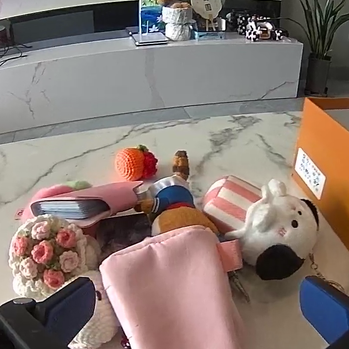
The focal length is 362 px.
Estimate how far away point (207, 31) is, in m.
1.600
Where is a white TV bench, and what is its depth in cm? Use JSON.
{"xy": [101, 86], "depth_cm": 151.0}
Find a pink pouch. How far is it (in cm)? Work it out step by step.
Location: (174, 299)
Edges: (113, 309), (233, 301)
Apparent size = sqrt((233 - 113)^2 + (309 - 301)^2) = 120 px
Real size: about 8.7 cm
Distance = focal length * real size / apparent size = 362 * 8.7 / 120 = 26.2 cm
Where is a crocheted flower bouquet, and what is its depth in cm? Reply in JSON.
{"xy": [46, 255], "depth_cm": 25.7}
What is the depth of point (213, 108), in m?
1.691
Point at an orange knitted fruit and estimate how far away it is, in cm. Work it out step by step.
Location: (130, 163)
Edges: (115, 167), (157, 160)
Apparent size = sqrt((157 - 115)^2 + (167 - 160)^2) = 43 px
Real size: about 5.6 cm
Distance = focal length * real size / apparent size = 362 * 5.6 / 43 = 47.1 cm
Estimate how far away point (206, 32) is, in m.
1.600
